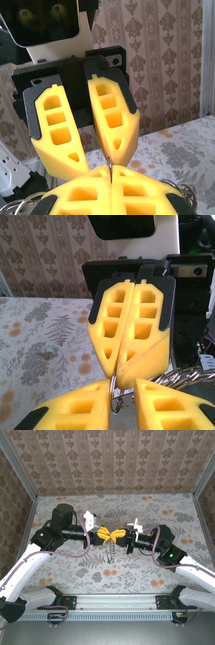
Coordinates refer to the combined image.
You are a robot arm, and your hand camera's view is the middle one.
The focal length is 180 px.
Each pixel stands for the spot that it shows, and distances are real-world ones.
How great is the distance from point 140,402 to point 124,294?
6.8 centimetres

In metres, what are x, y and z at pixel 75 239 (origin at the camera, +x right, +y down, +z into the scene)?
(-0.121, -0.314, 0.664)

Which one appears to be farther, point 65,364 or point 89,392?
point 65,364

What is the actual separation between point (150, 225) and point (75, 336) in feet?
1.742

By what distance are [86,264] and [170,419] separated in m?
0.124

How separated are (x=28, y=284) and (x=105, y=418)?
87.8cm

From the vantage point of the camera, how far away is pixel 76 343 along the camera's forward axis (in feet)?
1.927

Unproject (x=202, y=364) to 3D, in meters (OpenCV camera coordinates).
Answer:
(0.281, 0.126, 0.495)

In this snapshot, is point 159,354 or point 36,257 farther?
point 36,257

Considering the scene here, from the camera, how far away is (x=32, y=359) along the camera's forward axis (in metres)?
0.547

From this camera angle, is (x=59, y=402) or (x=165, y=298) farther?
(x=165, y=298)

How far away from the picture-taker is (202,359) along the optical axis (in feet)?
1.673

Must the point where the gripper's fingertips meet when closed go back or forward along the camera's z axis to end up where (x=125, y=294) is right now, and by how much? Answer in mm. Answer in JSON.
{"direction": "forward", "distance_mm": 18}

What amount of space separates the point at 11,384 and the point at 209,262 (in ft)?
1.783

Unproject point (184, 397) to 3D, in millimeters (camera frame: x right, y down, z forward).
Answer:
(31, 30, 67)

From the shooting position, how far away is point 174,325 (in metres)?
0.150

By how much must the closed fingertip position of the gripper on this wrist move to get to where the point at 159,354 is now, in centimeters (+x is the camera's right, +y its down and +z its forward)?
(2.0, -1.7, 0.1)

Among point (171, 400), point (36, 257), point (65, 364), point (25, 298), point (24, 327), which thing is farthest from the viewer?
point (25, 298)

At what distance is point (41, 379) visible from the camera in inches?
19.47

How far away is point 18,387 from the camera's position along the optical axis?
0.483m

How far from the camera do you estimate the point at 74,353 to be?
555 millimetres

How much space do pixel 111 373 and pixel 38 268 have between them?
78.7 cm

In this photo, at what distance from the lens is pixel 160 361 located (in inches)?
3.84

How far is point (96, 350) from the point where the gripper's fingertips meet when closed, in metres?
0.024

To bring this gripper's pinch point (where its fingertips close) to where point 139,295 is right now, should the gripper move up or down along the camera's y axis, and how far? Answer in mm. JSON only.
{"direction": "up", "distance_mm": 51}

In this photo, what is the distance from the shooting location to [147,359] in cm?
9.1

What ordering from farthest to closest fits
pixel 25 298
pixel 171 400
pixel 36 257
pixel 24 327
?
pixel 25 298, pixel 36 257, pixel 24 327, pixel 171 400
